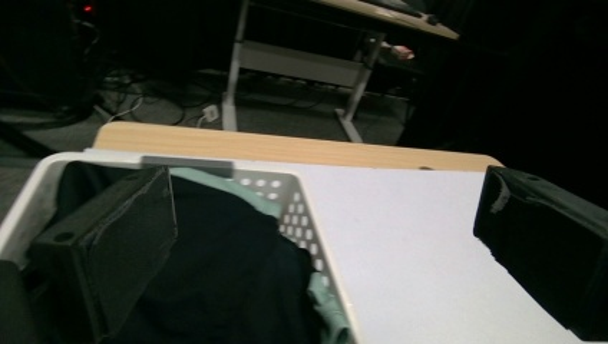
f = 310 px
Operator: Which lies at the greater depth: the surface at (154, 15) or the surface at (455, 218)?
Robot: the surface at (154, 15)
Operator: How far is the surface at (169, 69) from where the picture was taken?
Robot: about 65.4in
Operator: Which is closer: the surface at (118, 35), the surface at (525, 306)?
Robot: the surface at (525, 306)
Operator: Guess how far the surface at (393, 151) is from the lens.
Robot: about 23.5in
Operator: What's the distance to the surface at (340, 148) from the camera position?
Robot: about 21.2in
Operator: Now find how far the surface at (118, 35) is from the surface at (154, 15).
Robot: about 10.7in
Operator: Find the real distance, not the image one, between the surface at (525, 306) and the surface at (393, 151).
Robot: about 12.5in
